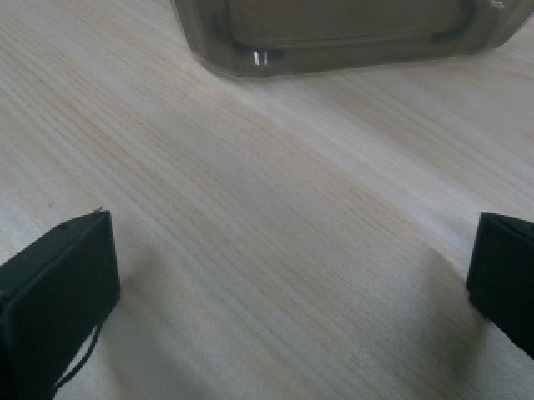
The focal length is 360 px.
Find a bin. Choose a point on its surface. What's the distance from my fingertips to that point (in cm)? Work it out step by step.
Where the fingertips would meet: at (288, 220), depth ≈ 11.2 cm
Bin: at (341, 34), depth ≈ 14.1 cm
Ahead = object depth - fingertip depth = 14.1 - 11.2 = 2.9 cm
Right of the fingertips ≈ 2.3 cm
Down from the fingertips ≈ -7.1 cm
Straight-line distance = √(ahead² + right² + down²) = √(2.9² + 2.3² + (-7.1)²) = 8.0 cm
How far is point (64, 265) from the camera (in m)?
0.065
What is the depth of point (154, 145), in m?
0.119
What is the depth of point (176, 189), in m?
0.112
